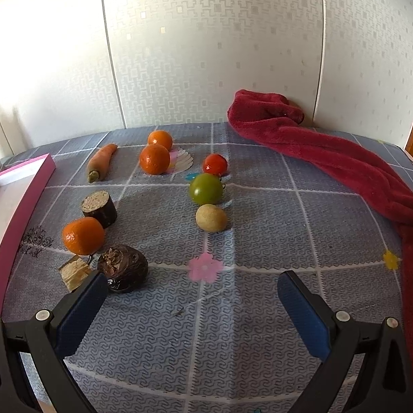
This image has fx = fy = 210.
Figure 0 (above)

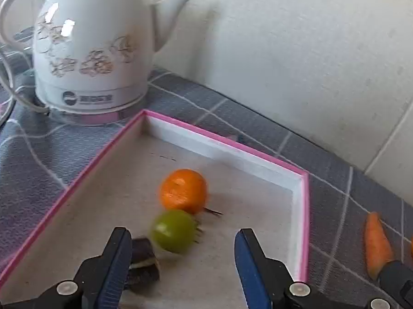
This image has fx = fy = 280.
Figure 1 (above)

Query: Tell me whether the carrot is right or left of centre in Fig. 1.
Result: right
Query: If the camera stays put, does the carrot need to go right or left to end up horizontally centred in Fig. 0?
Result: right
